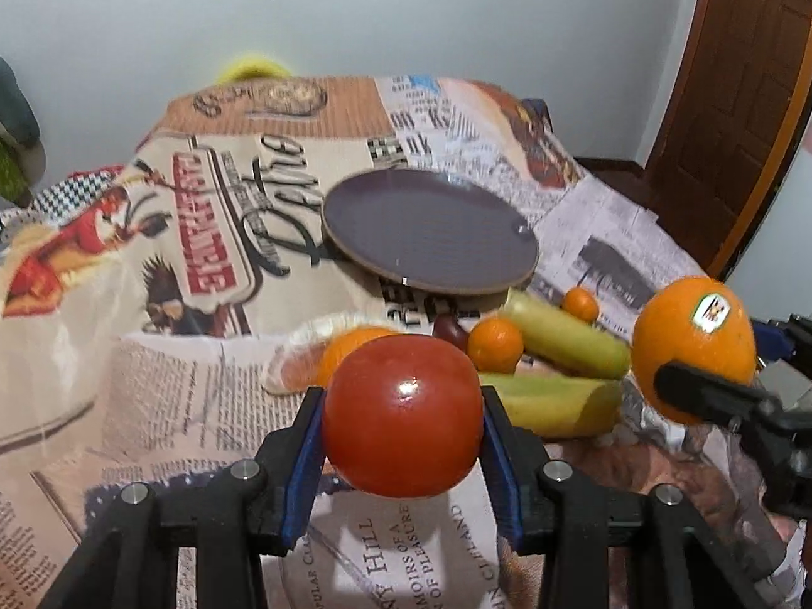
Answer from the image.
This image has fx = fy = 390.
How wide is the glossy round red tomato where the fingers would close on it? Use a full sentence.
Answer:
The glossy round red tomato is approximately 1.7 inches in width.
Estimate the real-world distance between the dark purple plate located at (432, 231) and the glossy round red tomato located at (404, 402). Use a full sentence.
Answer:
The straight-line distance between the dark purple plate located at (432, 231) and the glossy round red tomato located at (404, 402) is 10.6 inches.
